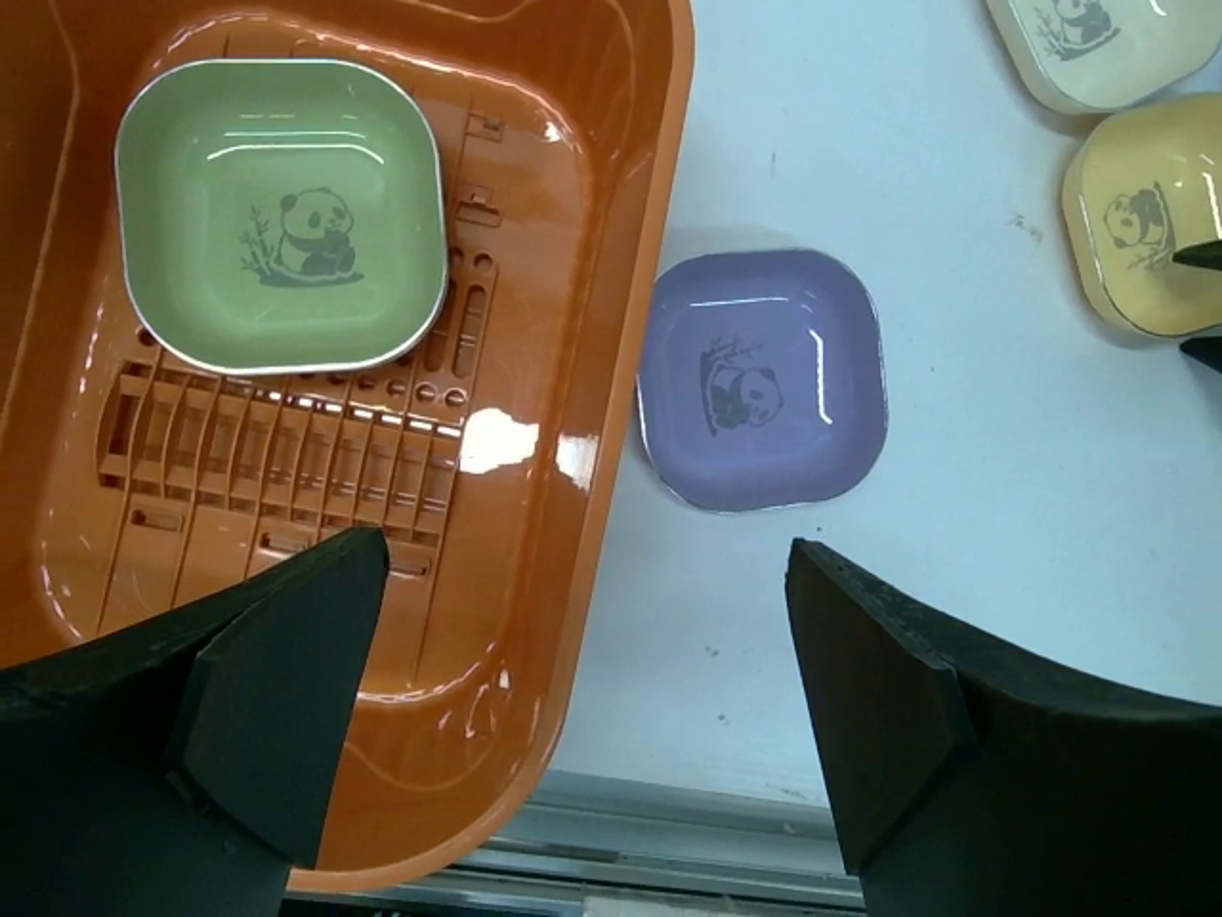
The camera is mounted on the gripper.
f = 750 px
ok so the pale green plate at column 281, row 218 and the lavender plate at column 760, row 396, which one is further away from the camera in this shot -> Looks like the lavender plate.
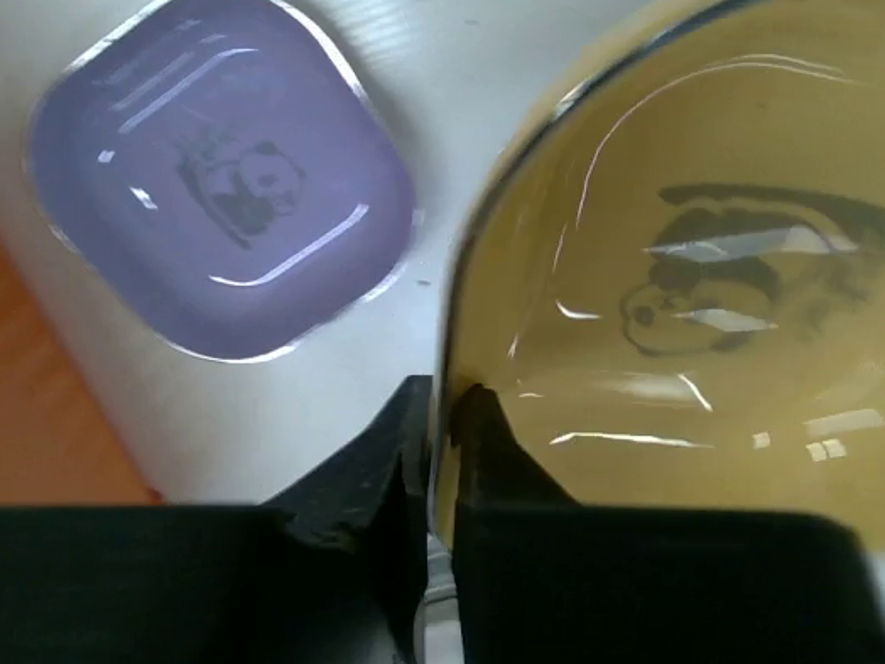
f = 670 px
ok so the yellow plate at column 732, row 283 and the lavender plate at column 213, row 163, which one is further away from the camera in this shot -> Looks like the lavender plate.
